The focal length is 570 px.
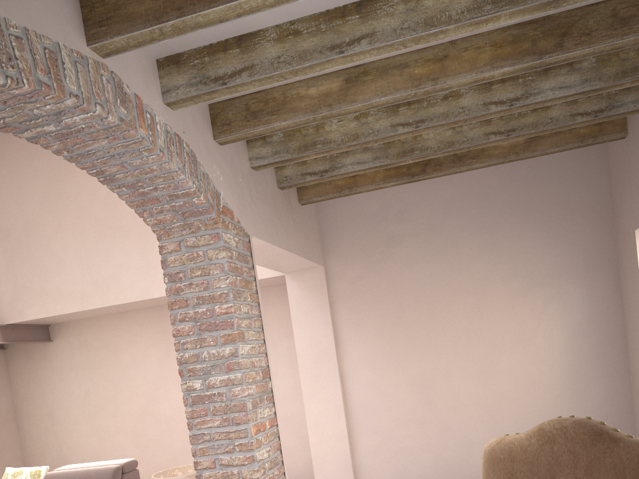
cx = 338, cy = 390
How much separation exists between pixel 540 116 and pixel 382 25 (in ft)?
5.92

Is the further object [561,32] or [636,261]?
[636,261]

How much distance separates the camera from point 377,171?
453 centimetres

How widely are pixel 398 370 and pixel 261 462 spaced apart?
92.0 inches

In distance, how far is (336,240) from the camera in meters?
5.30

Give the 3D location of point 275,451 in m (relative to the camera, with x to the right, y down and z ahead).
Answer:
(-0.39, 0.38, 3.51)

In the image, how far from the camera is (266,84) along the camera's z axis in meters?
2.58

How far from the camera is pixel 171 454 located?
6.69 meters

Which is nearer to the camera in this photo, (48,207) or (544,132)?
(544,132)

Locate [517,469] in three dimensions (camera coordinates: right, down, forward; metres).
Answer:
(0.43, 0.19, 1.37)

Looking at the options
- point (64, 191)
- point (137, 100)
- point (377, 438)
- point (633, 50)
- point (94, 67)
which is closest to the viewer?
point (94, 67)

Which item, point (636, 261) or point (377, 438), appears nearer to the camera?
point (636, 261)

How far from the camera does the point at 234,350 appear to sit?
3.16 m

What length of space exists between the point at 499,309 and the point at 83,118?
3.77m

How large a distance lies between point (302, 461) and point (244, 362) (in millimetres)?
3282

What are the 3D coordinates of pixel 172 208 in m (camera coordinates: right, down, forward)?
(-0.88, -0.96, 2.99)

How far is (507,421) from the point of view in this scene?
5.13 meters

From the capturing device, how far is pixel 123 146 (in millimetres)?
2458

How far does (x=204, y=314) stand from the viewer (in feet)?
10.4

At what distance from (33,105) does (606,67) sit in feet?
9.59

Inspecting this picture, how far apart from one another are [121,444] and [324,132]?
4.74 meters

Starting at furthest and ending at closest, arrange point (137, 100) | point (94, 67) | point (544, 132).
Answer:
1. point (544, 132)
2. point (137, 100)
3. point (94, 67)

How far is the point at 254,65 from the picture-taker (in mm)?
2505
